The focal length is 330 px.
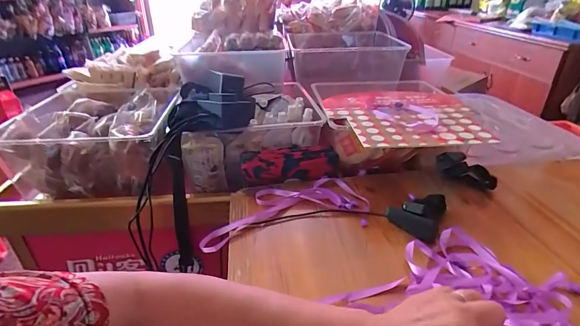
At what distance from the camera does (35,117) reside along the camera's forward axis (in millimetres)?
637

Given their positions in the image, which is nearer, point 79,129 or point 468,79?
point 79,129

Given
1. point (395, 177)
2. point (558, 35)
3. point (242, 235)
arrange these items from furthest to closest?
point (558, 35), point (395, 177), point (242, 235)

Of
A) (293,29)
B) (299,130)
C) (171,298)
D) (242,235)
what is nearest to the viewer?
(171,298)

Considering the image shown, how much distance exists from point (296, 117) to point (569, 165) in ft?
1.74

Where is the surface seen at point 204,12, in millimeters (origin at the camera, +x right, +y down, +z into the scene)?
(-296, -521, 1157)

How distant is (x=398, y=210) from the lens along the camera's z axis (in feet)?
1.59

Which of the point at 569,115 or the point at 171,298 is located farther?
the point at 569,115

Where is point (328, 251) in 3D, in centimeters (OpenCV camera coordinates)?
(6.0, 13.8, 52.1)

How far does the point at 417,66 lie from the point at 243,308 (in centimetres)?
113.4

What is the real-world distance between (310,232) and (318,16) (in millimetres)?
826

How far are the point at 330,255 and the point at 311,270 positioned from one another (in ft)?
0.12

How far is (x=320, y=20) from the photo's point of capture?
109.9 centimetres

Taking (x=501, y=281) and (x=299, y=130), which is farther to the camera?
(x=299, y=130)

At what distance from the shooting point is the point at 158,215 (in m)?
0.65

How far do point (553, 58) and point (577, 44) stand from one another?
1.296 ft

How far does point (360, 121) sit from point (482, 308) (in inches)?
15.36

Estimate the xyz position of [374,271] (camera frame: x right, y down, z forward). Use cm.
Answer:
(12.6, 16.2, 49.9)

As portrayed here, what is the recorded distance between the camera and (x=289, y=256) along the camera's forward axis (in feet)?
1.69

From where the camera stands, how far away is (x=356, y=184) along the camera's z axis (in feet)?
2.06

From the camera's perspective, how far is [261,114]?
0.75m

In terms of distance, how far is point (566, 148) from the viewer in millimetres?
798

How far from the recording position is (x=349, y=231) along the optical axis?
521mm
